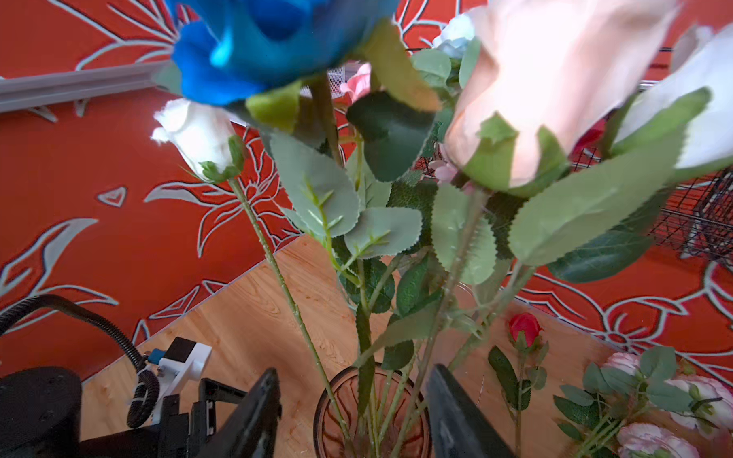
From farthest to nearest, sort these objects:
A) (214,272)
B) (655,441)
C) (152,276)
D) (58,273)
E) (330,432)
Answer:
1. (214,272)
2. (152,276)
3. (58,273)
4. (655,441)
5. (330,432)

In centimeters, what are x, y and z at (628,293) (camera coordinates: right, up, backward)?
(44.8, -10.4, -48.7)

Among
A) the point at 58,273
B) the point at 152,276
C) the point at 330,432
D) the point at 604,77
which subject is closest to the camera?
the point at 604,77

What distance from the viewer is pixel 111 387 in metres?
0.456

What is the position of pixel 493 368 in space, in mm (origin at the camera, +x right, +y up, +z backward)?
(218, -225, -481)

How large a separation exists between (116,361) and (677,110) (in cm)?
75.1

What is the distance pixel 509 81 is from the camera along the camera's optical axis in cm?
8.2

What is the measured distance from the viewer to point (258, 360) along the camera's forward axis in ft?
1.627

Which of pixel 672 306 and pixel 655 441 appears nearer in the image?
pixel 655 441

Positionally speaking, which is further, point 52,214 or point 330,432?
point 52,214

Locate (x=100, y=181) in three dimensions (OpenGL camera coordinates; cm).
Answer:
(-44.4, 7.5, -43.4)

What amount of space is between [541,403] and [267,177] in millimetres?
698

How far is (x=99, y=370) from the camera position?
521 mm

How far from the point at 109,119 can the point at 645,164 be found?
61.6cm

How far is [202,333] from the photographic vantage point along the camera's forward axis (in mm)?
539

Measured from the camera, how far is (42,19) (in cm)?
33.4

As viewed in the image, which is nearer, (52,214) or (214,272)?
(52,214)

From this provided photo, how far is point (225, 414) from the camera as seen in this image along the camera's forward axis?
0.959 ft

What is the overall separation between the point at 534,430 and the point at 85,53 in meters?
0.835

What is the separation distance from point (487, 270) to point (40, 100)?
0.563 metres

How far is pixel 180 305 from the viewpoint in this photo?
24.27 inches

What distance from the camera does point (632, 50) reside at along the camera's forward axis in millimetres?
74

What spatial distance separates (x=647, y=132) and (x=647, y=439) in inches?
17.56
